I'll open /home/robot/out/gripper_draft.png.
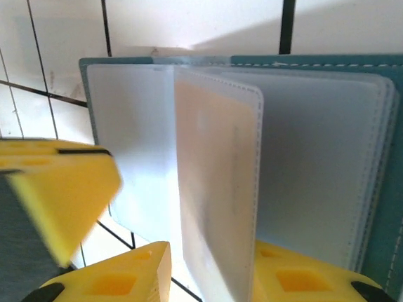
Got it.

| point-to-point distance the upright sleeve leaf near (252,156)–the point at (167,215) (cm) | 8.3 |
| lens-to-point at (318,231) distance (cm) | 8.4 |
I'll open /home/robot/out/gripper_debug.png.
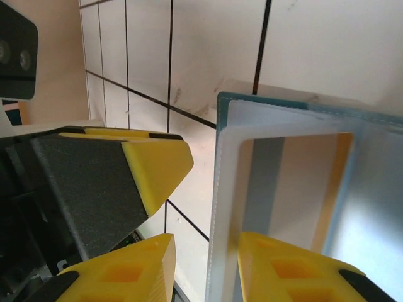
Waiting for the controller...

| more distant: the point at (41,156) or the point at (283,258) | point at (41,156) |
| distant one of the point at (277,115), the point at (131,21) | point at (131,21) |
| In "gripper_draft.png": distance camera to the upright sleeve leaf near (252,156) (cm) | 6.9 |
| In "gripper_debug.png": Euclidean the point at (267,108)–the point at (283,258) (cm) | 8.8 |
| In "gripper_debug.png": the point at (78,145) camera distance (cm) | 10.0 |
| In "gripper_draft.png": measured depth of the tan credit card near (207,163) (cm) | 9.3 |
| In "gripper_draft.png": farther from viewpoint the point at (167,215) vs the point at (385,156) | point at (167,215) |
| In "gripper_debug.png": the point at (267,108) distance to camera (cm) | 13.7 |
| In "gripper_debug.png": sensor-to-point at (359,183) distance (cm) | 10.3 |
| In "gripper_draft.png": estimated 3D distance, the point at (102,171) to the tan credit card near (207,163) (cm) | 4.2 |
